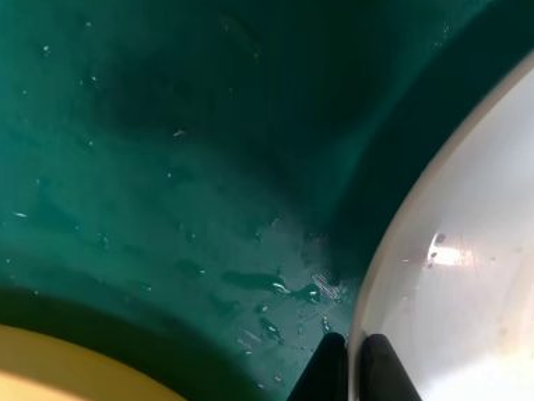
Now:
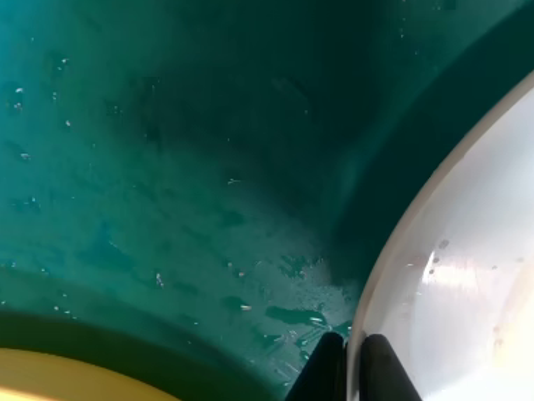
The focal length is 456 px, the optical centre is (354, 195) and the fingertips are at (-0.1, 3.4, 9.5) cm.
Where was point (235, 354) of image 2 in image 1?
[191, 321]
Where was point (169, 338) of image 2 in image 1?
[120, 305]
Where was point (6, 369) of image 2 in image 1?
out of view
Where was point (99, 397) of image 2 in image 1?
[59, 371]
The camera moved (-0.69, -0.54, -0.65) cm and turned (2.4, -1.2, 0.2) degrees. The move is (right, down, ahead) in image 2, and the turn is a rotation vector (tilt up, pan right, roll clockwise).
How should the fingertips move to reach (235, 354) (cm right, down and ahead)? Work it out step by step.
Same point in image 1: (191, 321)
Lens distortion: small
With the camera's turn undone = (191, 321) rotated by (-2.4, 1.2, -0.2) degrees = (200, 341)
Shift in x = 200 - 235 = -35 px
Pixels from centre = 200 - 354 = -154 px
Depth = (focal length × move right - pixels from centre × move ahead) / shift = (456 × (-0.69) - (-154) × (-0.65)) / (-35) = (-314.64 - 100.1) / (-35) = -414.74 / (-35) = 11.8 cm
Right of the camera = (x - centre x) × depth / focal length = (235 - 354) × 11.8 / 456 = -3.1 cm
Down from the camera = (y - centre y) × depth / focal length = (354 - 195) × 11.8 / 456 = 4.1 cm
Offset = (right, down, depth) - fingertips = (-3.1, 4.1, 11.8) - (-0.1, 3.4, 9.5) = (-3.0, 0.7, 2.3) cm
Between the fingers? no
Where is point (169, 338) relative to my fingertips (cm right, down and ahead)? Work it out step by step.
Same point in image 1: (120, 305)
Lens distortion: small
With the camera's turn undone = (120, 305) rotated by (-2.4, 1.2, -0.2) degrees = (130, 325)
Shift in x = 130 - 169 = -39 px
Pixels from centre = 130 - 354 = -224 px
Depth = (focal length × move right - pixels from centre × move ahead) / shift = (456 × (-0.69) - (-224) × (-0.65)) / (-39) = (-314.64 - 145.6) / (-39) = -460.24 / (-39) = 11.8 cm
Right of the camera = (x - centre x) × depth / focal length = (169 - 354) × 11.8 / 456 = -4.8 cm
Down from the camera = (y - centre y) × depth / focal length = (338 - 195) × 11.8 / 456 = 3.7 cm
Offset = (right, down, depth) - fingertips = (-4.8, 3.7, 11.8) - (-0.1, 3.4, 9.5) = (-4.7, 0.3, 2.3) cm
Between the fingers? no
